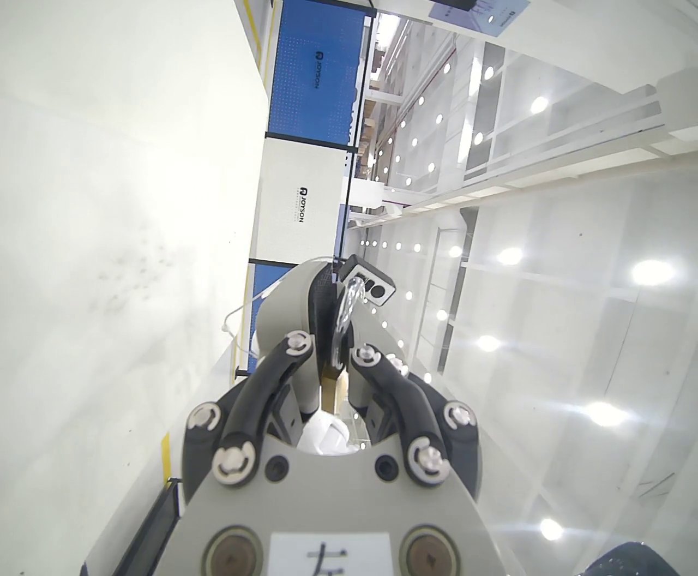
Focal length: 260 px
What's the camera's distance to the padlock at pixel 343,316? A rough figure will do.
112 mm

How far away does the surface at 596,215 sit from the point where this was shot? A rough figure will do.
3099 mm

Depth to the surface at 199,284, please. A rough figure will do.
386 mm

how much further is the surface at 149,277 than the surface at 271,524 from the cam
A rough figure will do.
202 mm

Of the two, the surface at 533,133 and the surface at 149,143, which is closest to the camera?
the surface at 149,143

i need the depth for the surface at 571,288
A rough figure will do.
3338 mm

